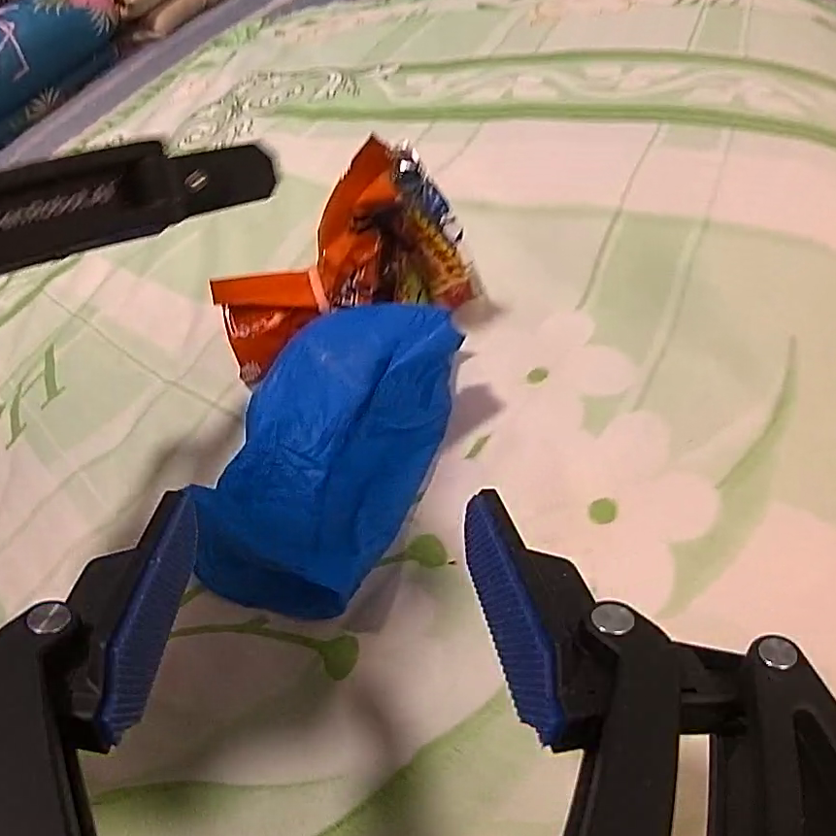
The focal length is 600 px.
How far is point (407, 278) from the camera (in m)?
0.261
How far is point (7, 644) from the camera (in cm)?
6.7
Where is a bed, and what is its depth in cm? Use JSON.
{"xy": [720, 301], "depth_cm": 19.2}
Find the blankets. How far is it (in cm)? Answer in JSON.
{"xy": [82, 19], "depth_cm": 131.2}
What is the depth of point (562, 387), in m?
0.204
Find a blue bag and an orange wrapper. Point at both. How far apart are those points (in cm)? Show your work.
Blue bag: pixel (334, 456), depth ~ 19.8 cm
Orange wrapper: pixel (361, 262), depth ~ 25.7 cm
Offset across the image ~ 7.4 cm
Depth offset = 25.7 - 19.8 = 5.9 cm
Straight-line distance = sqrt(offset across the image**2 + depth offset**2) = sqrt(7.4**2 + 5.9**2) = 9.5 cm
